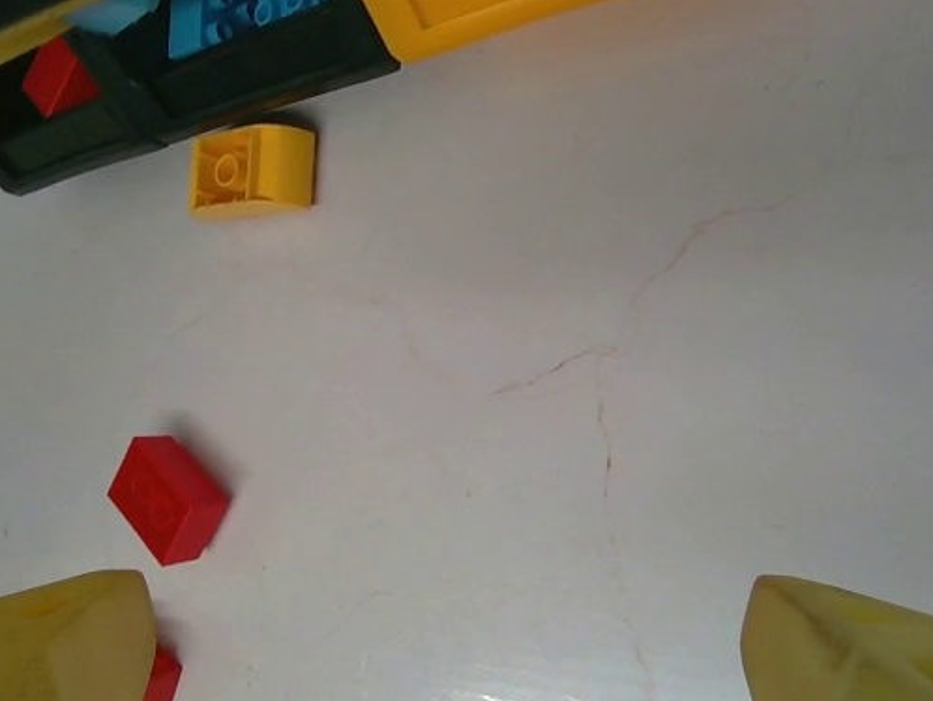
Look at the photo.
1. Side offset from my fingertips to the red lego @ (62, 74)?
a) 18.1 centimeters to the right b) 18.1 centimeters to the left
b
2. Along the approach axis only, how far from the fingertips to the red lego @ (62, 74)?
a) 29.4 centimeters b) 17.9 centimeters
a
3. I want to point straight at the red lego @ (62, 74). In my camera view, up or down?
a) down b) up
b
